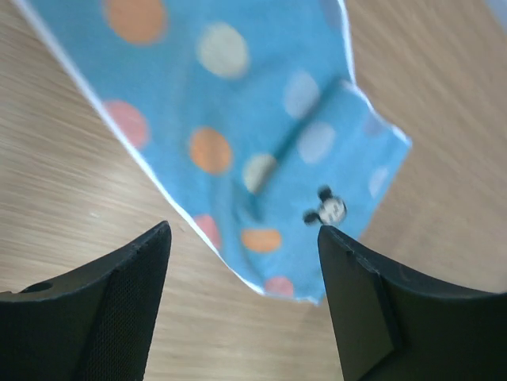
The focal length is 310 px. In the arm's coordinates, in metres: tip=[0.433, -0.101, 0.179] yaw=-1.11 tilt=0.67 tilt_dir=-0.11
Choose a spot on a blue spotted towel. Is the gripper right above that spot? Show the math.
Blue spotted towel: at (233, 98)
Spot straight below the gripper: (180, 160)
Error right in the picture ≈ 0.054 m
Error up in the picture ≈ 0.055 m
Picture right, in the arm's axes = (cos(yaw), sin(yaw)) = (cos(-1.11), sin(-1.11)) = (0.445, -0.896)
Picture up, in the arm's axes = (-sin(yaw), cos(yaw)) = (0.896, 0.445)
Move = error right × picture right + error up × picture up = 0.054 × (0.445, -0.896) + 0.055 × (0.896, 0.445) = (0.073, -0.024) m
New position = tip + move = (0.433, -0.101) + (0.073, -0.024) = (0.506, -0.125) m
Length of the move = √(0.073² + (-0.024)²) = 0.077 m
Lined up (within 0.02 m)? 0.077 ≥ 0.02, so no
